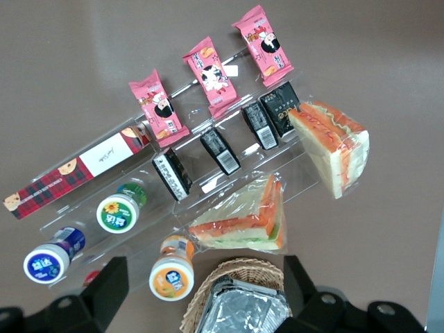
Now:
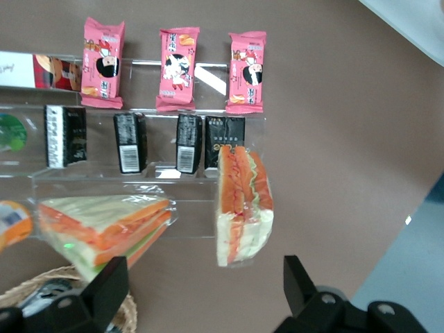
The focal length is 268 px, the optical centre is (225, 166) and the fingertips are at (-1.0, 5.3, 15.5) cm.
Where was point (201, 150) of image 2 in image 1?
[272, 125]
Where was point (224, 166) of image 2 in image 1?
[303, 123]
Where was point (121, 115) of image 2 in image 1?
[205, 135]
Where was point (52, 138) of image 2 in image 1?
[169, 179]
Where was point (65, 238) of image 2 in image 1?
[229, 236]
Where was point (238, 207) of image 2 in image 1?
[339, 143]
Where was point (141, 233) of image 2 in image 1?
[275, 203]
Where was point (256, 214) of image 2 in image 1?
[356, 139]
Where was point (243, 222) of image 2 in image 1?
[349, 150]
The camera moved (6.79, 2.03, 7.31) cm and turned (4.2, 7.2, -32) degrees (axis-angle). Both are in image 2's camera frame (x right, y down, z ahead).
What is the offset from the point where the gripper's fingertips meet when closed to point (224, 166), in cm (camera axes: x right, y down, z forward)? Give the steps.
Same point in image 1: (303, 123)
Lens distortion: small
With the camera's turn undone = (303, 123) rotated by (-4.2, -7.2, 32) degrees = (274, 180)
Parallax in x = 274 - 224 = 50 px
Pixels from centre = 274 - 225 = 49 px
Depth = (focal length × move right - pixels from centre × move ahead) / parallax = (268 × 6.79 - 49 × 7.31) / 50 = (1819.72 - 358.19) / 50 = 1461.53 / 50 = 29.2 cm
Right of the camera = (x - centre x) × depth / focal length = (224 - 225) × 29.2 / 268 = -0.1 cm
Down from the camera = (y - centre y) × depth / focal length = (166 - 166) × 29.2 / 268 = 0.0 cm
Offset = (right, down, depth) - fingertips = (-0.1, 0.0, 29.2) - (-1.0, 5.3, 15.5) = (0.9, -5.3, 13.7) cm
Between the fingers? no
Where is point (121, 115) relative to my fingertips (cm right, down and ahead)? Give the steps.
Same point in image 1: (205, 135)
Lens distortion: small
With the camera's turn undone = (205, 135) rotated by (-4.2, -7.2, 32) degrees = (187, 138)
Parallax in x = 187 - 121 = 66 px
Pixels from centre = 187 - 225 = -38 px
Depth = (focal length × move right - pixels from centre × move ahead) / parallax = (268 × 6.79 - (-38) × 7.31) / 66 = (1819.72 - (-277.78)) / 66 = 2097.5 / 66 = 31.8 cm
Right of the camera = (x - centre x) × depth / focal length = (121 - 225) × 31.8 / 268 = -12.3 cm
Down from the camera = (y - centre y) × depth / focal length = (115 - 166) × 31.8 / 268 = -6.1 cm
Offset = (right, down, depth) - fingertips = (-12.3, -6.1, 31.8) - (-1.0, 5.3, 15.5) = (-11.3, -11.4, 16.3) cm
Between the fingers? no
